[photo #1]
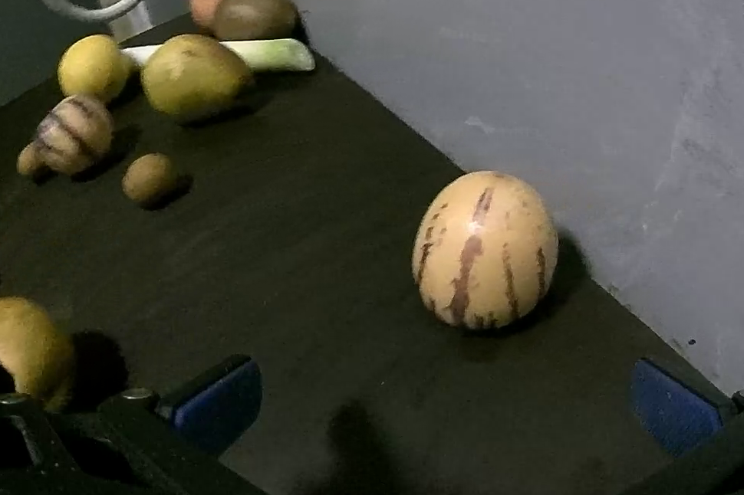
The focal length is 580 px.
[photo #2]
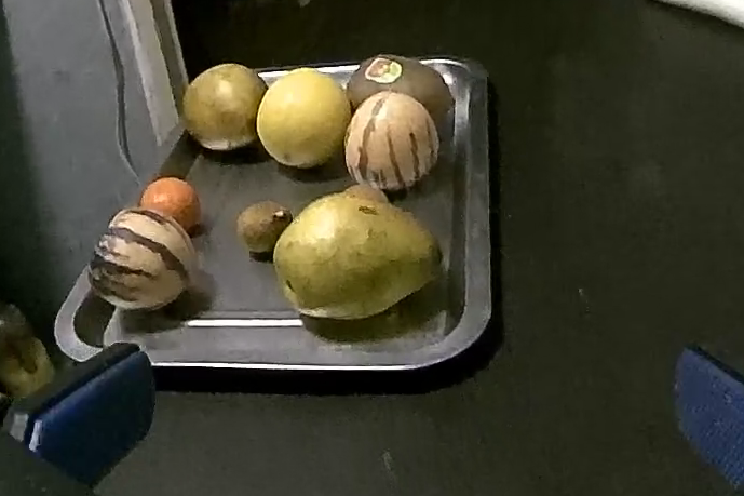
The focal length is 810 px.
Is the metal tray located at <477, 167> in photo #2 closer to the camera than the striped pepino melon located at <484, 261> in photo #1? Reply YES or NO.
NO

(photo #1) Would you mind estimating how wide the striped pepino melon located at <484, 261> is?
4.7 centimetres

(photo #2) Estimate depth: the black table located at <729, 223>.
39.7 centimetres

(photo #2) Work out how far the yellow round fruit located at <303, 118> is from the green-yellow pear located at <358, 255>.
14.6 centimetres

